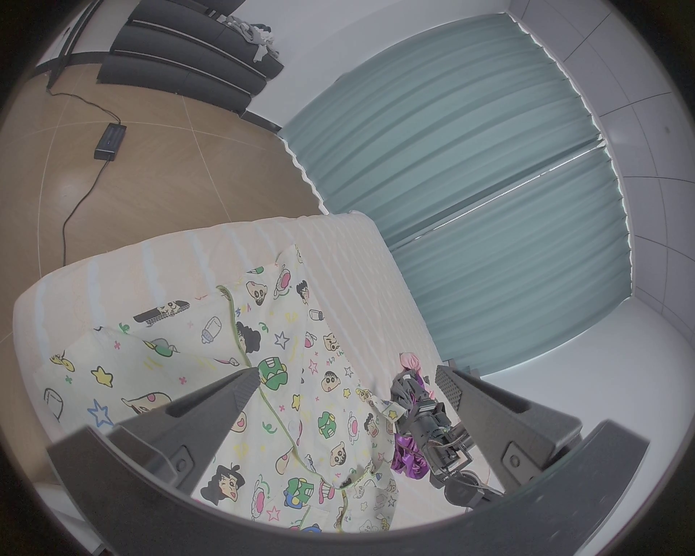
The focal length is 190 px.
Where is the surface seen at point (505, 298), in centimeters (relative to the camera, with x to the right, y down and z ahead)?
(141.5, 18.6, 135.7)

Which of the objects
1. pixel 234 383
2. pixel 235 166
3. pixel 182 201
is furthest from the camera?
pixel 235 166

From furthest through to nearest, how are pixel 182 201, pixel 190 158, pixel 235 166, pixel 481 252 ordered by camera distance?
pixel 481 252 → pixel 235 166 → pixel 190 158 → pixel 182 201

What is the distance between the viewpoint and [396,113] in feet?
3.966

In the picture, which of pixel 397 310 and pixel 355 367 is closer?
pixel 355 367

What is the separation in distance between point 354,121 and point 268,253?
1656mm

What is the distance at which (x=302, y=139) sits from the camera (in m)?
1.535

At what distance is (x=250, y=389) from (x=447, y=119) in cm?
185.9

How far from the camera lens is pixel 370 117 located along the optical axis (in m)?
1.284

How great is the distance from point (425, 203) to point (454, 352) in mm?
1489

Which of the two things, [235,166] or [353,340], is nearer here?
[353,340]

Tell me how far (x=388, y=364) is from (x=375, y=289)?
0.966ft

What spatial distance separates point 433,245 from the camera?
4.778 ft

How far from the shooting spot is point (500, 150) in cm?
101.6

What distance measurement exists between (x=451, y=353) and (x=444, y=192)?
155.8 cm

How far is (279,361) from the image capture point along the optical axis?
9.99 inches

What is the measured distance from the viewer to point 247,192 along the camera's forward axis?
95.3 cm

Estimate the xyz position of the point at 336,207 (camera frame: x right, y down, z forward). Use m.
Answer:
(-0.098, -0.651, 1.671)

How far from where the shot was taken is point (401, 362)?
0.650 metres

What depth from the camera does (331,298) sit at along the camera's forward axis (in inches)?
18.35

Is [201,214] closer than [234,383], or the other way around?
[234,383]

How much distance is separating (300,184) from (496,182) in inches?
65.22

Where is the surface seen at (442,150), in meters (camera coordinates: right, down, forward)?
(0.751, -1.004, 1.199)
